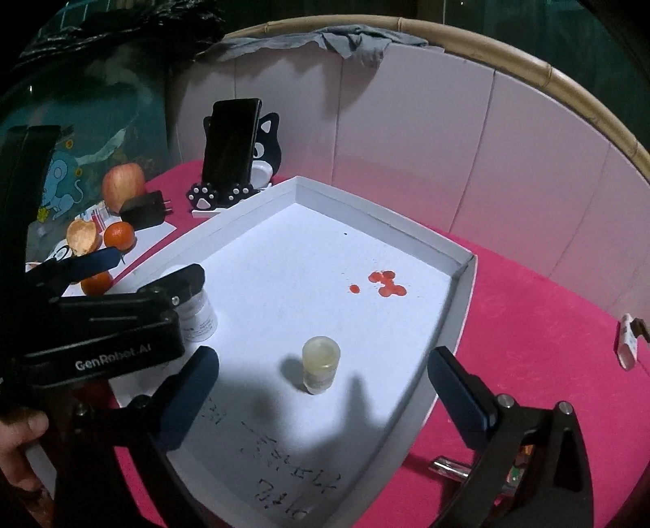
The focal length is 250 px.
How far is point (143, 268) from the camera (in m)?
0.190
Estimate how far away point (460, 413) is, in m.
0.074
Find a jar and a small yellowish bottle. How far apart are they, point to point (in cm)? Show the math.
Jar: at (199, 315), depth ≈ 17.3 cm
Small yellowish bottle: at (320, 364), depth ≈ 12.4 cm
Offset in the image plane ≈ 9.4 cm
Depth offset = 17.3 − 12.4 = 4.9 cm
Distance = √(offset in the image plane² + depth offset²) = √(9.4² + 4.9²) = 10.6 cm
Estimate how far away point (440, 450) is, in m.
0.135
